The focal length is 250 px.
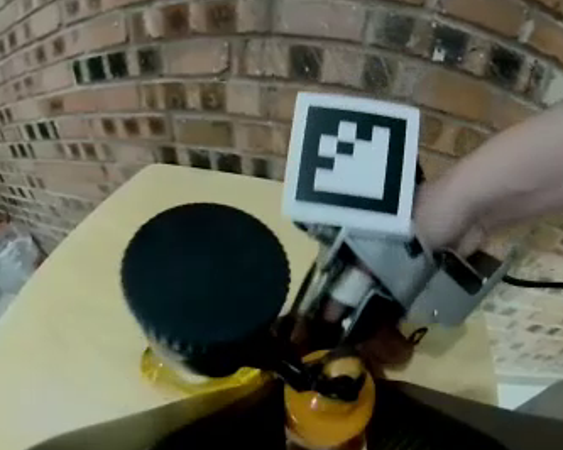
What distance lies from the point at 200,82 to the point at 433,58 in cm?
34.0

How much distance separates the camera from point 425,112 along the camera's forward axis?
31.6 centimetres

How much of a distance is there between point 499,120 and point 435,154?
0.356ft

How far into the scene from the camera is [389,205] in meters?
0.117

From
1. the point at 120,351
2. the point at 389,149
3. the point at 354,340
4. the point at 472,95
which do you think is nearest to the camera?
the point at 389,149

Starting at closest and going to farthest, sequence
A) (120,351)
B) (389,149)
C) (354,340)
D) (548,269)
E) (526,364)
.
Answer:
1. (389,149)
2. (354,340)
3. (120,351)
4. (548,269)
5. (526,364)

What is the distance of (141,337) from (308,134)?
10.10 inches

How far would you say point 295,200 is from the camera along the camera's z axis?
127 millimetres

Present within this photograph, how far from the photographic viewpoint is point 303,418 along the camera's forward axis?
7.4 cm

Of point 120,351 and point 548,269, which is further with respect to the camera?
point 548,269

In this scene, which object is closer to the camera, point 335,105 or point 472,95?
point 335,105

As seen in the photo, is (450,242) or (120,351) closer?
(450,242)

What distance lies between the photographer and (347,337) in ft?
0.467

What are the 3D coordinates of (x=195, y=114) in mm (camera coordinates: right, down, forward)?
(-150, -191, 429)

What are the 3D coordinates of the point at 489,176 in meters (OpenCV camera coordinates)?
(0.115, -0.031, 0.116)

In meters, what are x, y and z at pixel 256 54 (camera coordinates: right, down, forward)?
(-0.042, -0.243, 0.342)

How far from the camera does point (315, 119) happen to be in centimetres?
12.6

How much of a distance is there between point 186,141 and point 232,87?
143mm

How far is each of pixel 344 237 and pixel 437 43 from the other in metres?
0.317

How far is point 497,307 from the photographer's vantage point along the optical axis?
492 mm

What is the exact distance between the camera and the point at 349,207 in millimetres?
121

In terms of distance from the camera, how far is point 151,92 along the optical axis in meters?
0.422

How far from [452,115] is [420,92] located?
5.8 cm
